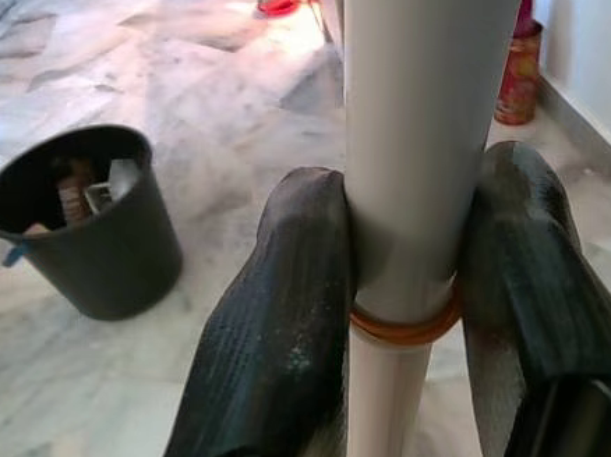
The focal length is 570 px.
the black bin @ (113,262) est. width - 32.9 centimetres
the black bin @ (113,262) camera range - 88.7 centimetres
